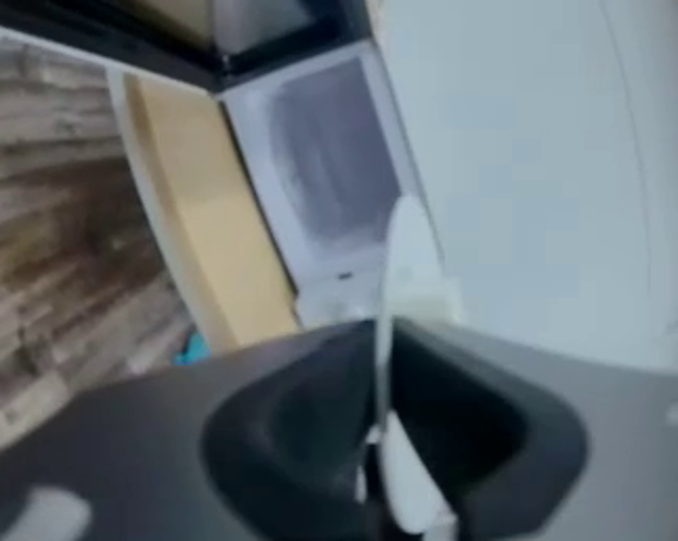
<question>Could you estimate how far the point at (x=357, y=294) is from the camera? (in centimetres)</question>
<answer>Depth: 47.2 centimetres.</answer>
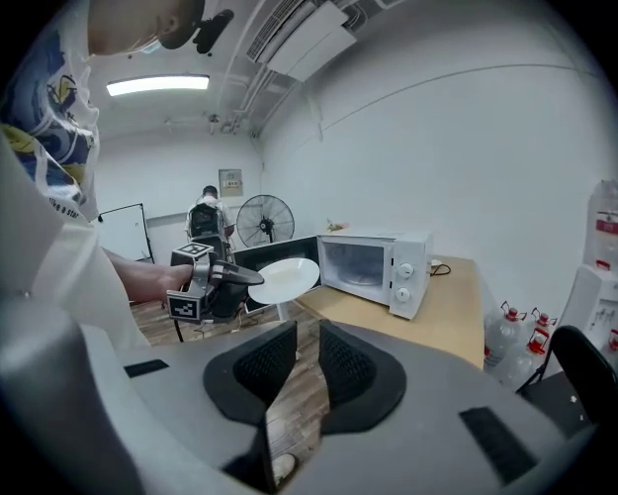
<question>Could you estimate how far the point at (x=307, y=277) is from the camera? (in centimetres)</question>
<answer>Depth: 29.3 centimetres.</answer>
